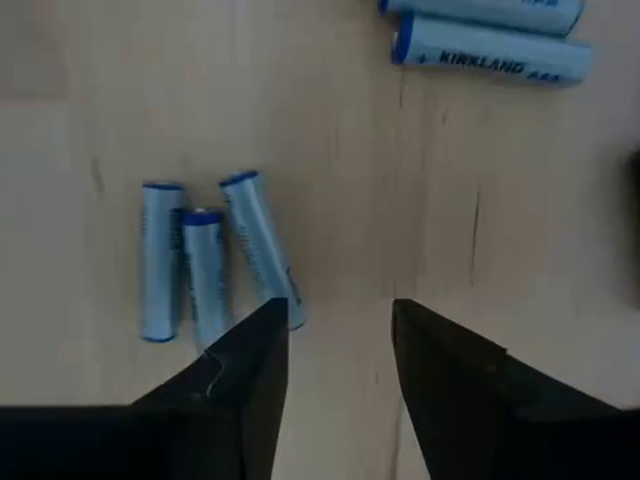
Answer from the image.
How much length does the blue battery @ (163, 194) have?
A) 0.013 meters
B) 0.078 meters
C) 0.024 meters
D) 0.043 meters
-> D)
I need the actual distance from the pale silvery-blue battery @ (202, 220) to the blue battery @ (163, 194), not the on-screen one.
A) 0.012 meters
B) 0.041 meters
C) 0.079 meters
D) 0.022 meters
-> A)
i need the depth for the blue battery @ (163, 194)
A) 0.108 meters
B) 0.198 meters
-> A)
